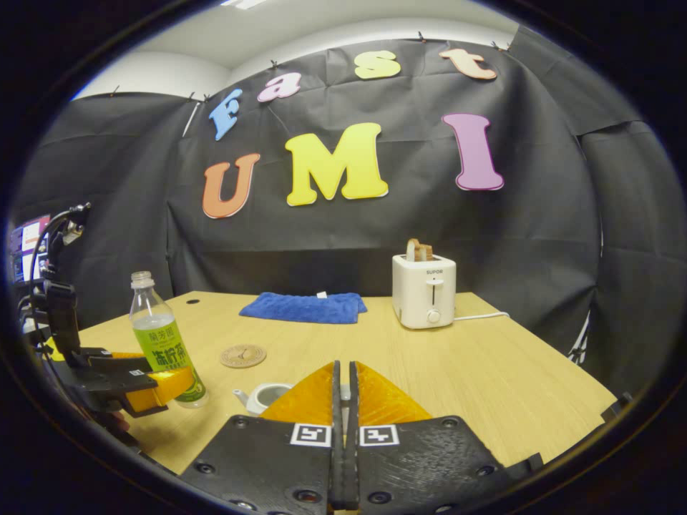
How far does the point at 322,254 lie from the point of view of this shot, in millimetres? Depth: 834 millimetres.
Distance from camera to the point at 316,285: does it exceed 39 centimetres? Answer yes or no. yes
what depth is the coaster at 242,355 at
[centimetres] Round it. That's 38 centimetres.
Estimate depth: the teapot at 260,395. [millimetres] The teapot at 260,395 sits about 192 millimetres away.
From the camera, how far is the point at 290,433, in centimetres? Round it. It's about 6 centimetres away.
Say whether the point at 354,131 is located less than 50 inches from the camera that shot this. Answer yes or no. yes
